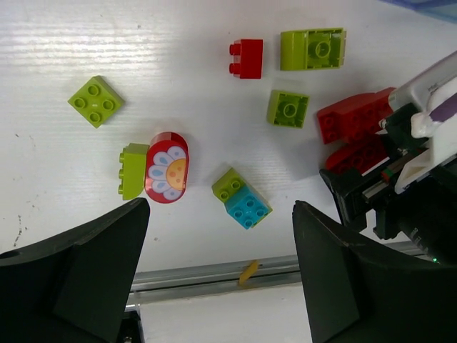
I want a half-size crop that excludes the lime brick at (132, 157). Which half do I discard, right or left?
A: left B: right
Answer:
A
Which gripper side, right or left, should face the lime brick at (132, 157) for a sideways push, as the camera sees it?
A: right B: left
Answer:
B
